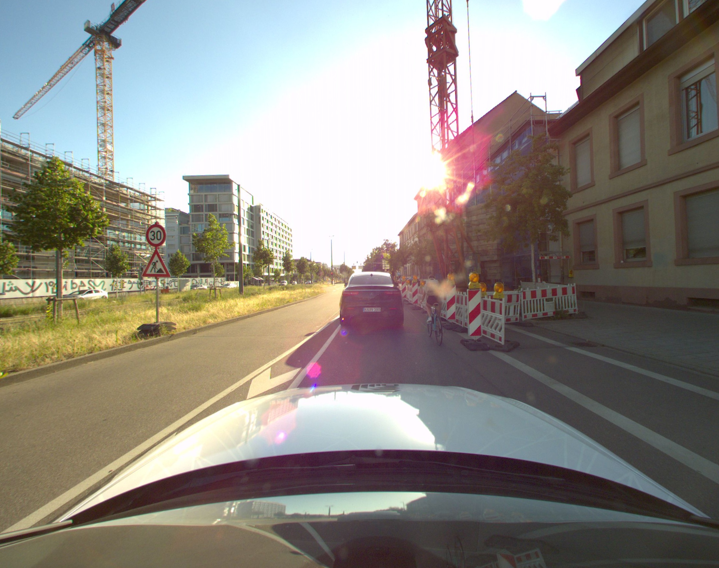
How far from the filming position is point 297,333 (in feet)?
26.7

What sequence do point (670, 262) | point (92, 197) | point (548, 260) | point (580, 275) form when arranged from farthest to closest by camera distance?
point (548, 260) → point (580, 275) → point (92, 197) → point (670, 262)

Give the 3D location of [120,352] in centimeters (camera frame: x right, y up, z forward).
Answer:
(-491, -137, 626)

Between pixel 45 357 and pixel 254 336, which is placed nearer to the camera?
pixel 45 357

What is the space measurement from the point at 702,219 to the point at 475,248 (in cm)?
814

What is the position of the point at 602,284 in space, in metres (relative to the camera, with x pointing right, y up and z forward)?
(10.26, -0.01, 11.85)

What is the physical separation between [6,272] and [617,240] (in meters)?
36.6

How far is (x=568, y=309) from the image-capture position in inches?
365

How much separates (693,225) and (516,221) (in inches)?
196

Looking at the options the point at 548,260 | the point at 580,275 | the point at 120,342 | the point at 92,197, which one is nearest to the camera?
the point at 120,342

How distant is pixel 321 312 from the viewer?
43.1 ft

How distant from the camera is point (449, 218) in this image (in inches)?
525

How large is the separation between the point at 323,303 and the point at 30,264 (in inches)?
1944

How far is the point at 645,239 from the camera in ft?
32.6

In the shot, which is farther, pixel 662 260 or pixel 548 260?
pixel 548 260

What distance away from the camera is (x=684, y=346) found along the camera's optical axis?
5.47 metres

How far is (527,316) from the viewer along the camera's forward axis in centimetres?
900

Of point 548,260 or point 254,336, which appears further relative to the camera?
point 548,260

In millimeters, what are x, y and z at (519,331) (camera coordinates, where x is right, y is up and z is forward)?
(4481, -1289, 7988)

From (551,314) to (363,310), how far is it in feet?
20.1

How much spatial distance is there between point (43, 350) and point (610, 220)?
58.0 ft

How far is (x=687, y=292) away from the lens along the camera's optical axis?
28.3ft

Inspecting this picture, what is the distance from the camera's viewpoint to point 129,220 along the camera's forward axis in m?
56.6
